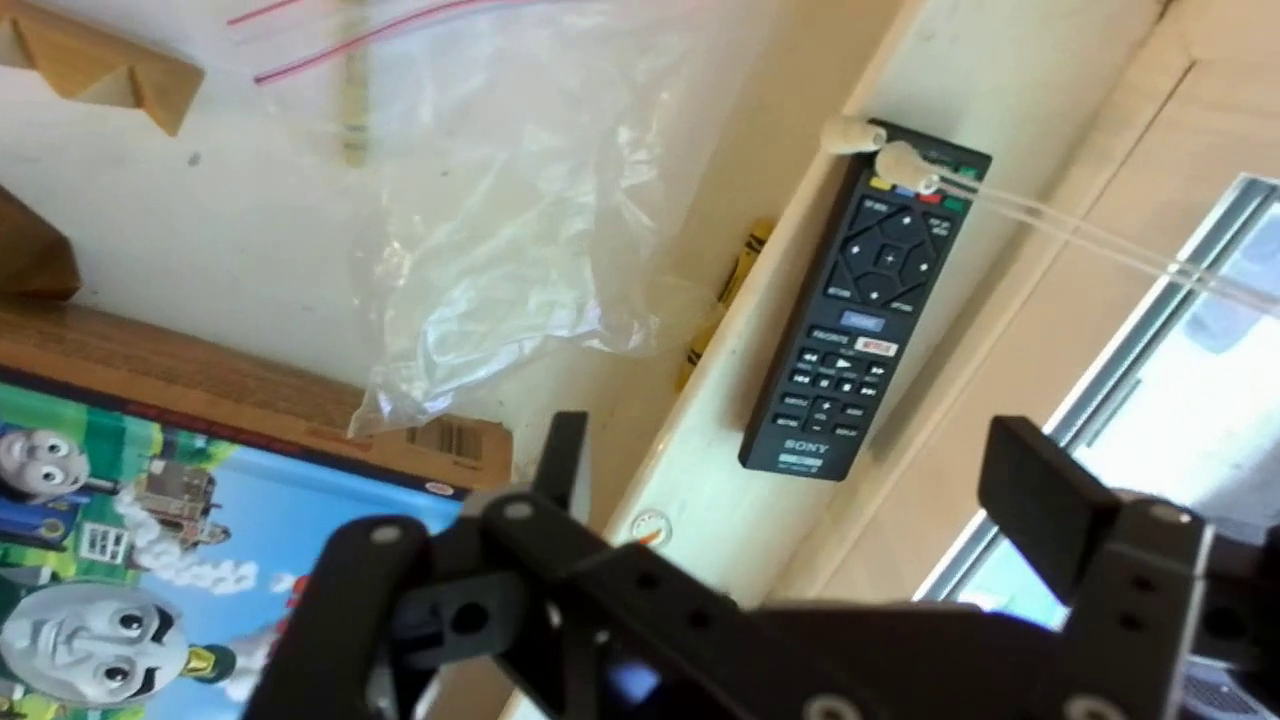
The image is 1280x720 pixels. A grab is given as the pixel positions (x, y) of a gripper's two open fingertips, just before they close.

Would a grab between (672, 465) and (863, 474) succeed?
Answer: No

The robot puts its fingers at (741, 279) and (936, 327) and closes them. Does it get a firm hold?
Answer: Yes

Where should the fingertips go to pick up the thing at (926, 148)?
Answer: [[748, 284], [937, 312]]

